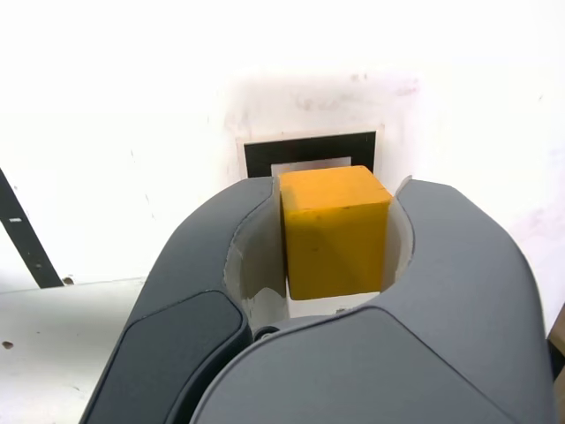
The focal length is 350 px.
nearer of the spot at column 525, row 66 and the spot at column 87, row 292: the spot at column 525, row 66
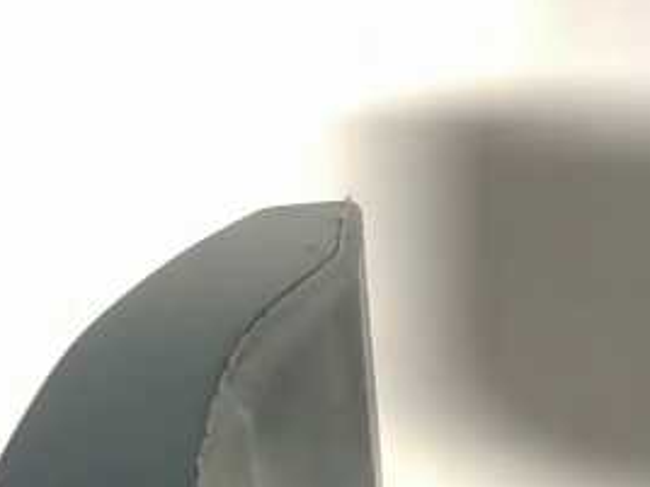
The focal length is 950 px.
nearer of the spot at column 624, row 185 and the spot at column 10, row 417: the spot at column 624, row 185
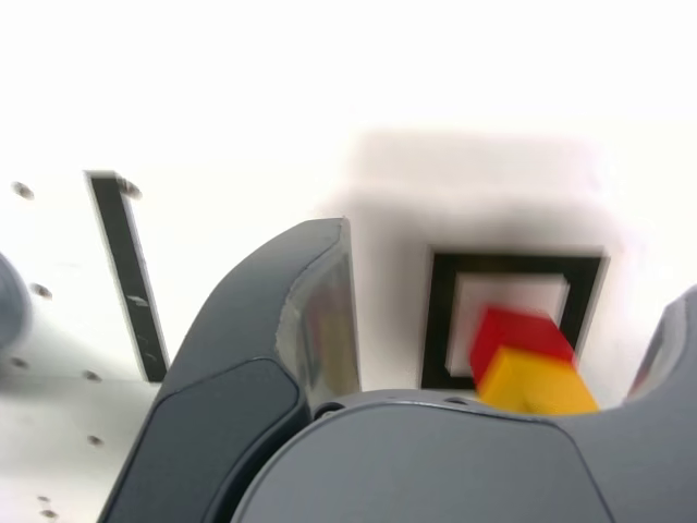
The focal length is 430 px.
nearer of the spot at column 603, row 393 and the spot at column 418, row 196: the spot at column 418, row 196
